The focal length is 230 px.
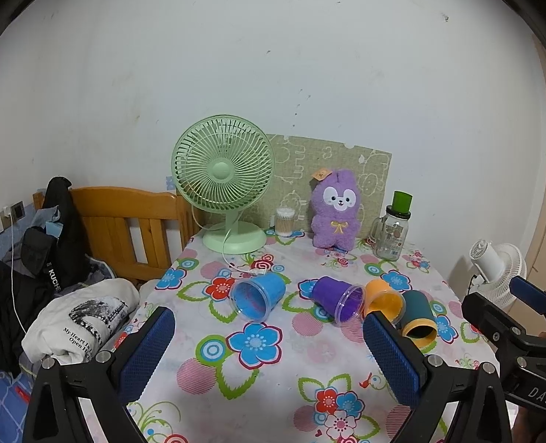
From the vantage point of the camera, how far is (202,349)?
0.29m

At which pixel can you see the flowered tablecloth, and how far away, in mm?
(265, 399), 222 mm

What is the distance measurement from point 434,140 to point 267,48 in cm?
59.1

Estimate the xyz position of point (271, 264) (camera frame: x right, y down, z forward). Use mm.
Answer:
(-3, 101, 526)

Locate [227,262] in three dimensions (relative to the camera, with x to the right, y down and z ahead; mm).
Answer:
(-106, 94, 516)

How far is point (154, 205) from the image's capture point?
0.66 metres

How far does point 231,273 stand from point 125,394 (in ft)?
1.44

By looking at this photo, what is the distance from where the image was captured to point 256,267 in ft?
1.66

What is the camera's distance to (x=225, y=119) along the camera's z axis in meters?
0.42

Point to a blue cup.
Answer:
[258,296]

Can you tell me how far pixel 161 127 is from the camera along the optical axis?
607mm

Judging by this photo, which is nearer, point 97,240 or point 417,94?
point 417,94

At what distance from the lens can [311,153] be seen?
2.074 ft

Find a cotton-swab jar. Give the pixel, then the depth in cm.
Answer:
[284,222], 65.9 cm

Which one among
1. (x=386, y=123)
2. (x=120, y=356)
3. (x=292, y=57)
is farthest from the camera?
(x=386, y=123)

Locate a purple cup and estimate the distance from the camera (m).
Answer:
[337,298], 0.341 m

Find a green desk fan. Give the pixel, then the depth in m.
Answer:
[225, 181], 0.449 m

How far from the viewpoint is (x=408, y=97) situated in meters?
0.54

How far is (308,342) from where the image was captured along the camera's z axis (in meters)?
0.32

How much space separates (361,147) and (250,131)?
1.168 ft

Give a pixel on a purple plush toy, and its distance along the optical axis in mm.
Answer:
[335, 211], 587 mm

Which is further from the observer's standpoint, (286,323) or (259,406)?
(286,323)

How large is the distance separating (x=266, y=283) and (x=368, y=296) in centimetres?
19.2
